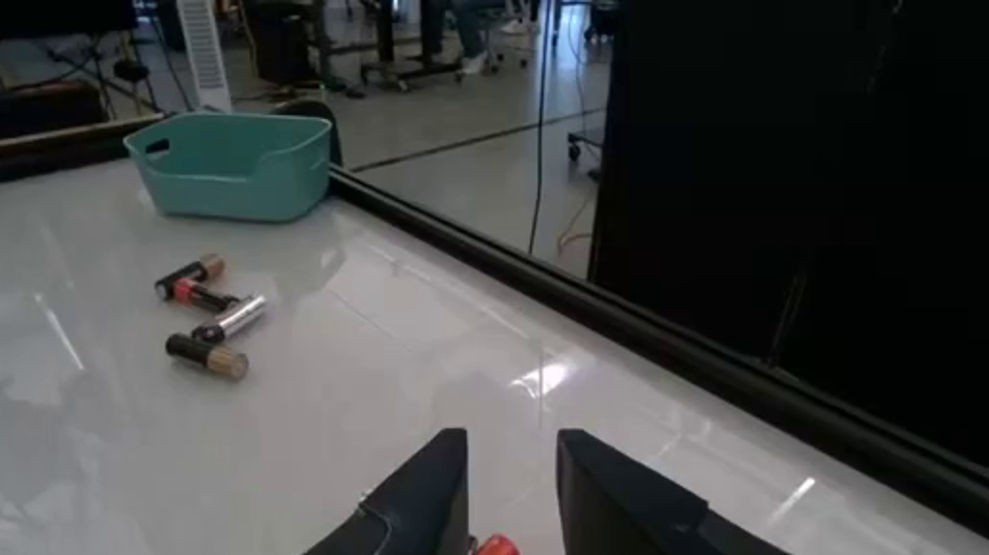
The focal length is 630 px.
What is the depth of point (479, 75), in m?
4.988
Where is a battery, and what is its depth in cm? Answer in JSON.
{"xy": [212, 333], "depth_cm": 35.1}
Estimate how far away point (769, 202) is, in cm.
141.8
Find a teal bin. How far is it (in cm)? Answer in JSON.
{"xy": [204, 154], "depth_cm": 56.8}
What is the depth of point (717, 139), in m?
1.417
